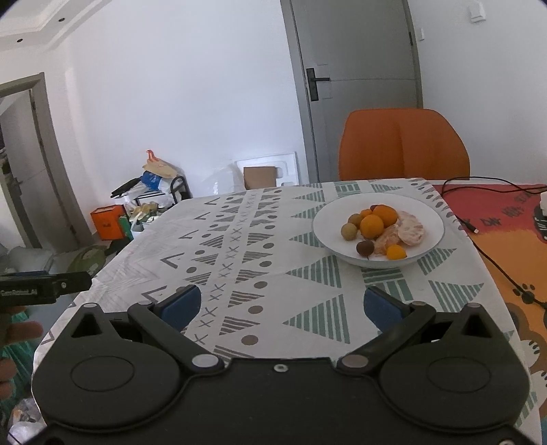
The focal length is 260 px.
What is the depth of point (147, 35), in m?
1.42
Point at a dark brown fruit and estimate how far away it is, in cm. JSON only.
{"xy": [365, 248], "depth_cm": 34.8}
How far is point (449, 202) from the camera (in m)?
0.47
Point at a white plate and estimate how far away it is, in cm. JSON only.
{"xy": [335, 214], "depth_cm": 43.6}
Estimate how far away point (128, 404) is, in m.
0.04
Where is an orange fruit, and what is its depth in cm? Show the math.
Pixel: (371, 226)
Edge pixels: (365, 216), (377, 236)
Size in the image = sqrt((377 - 365)^2 + (236 - 216)^2) = 23 px
True size: about 3.6 cm
Distance = focal length * true size / size in the image = 260 * 3.6 / 23 = 40.7 cm
